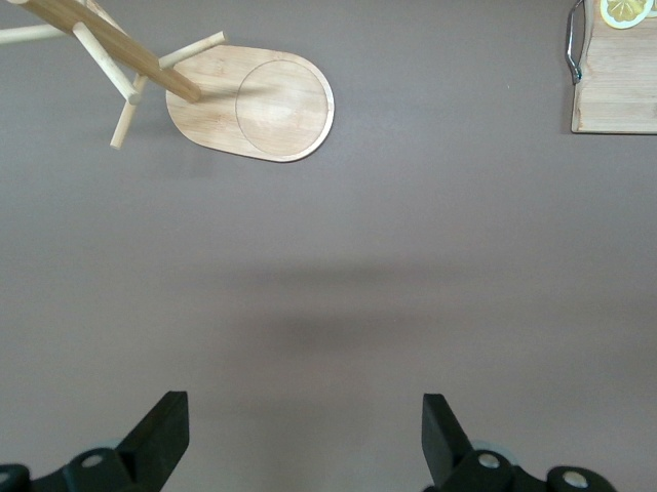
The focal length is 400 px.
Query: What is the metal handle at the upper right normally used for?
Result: It is used for gripping and carrying the wooden piece it is attached to.
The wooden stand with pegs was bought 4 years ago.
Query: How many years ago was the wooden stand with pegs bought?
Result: It was bought 4 years ago.
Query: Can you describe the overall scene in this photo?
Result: A plain grey surface is seen from above, with a wooden stand with pegs and its rounded base at the upper left. Part of a wooden board or tray with a metal handle and a citrus slice shows at the upper right. Two black gripper fingers reach in from the bottom edge.
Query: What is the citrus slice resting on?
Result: The citrus slice is on the light wooden board or tray.
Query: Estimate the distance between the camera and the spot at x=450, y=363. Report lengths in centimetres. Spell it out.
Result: fifty-seven centimetres
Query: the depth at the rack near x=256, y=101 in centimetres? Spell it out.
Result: fifty-one centimetres
